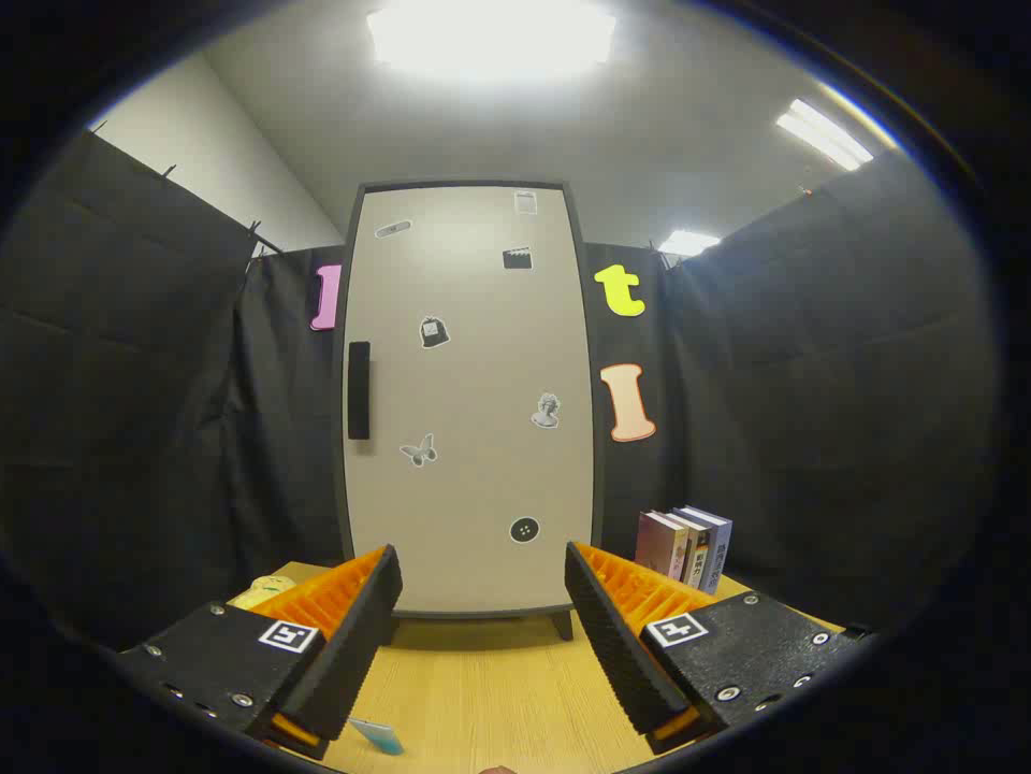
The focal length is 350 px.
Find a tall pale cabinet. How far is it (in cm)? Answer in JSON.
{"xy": [469, 398], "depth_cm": 44.4}
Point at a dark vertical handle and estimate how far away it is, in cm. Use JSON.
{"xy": [359, 389], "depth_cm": 42.0}
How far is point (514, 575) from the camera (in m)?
0.422
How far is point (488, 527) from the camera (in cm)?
42.9
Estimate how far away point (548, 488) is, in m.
0.439
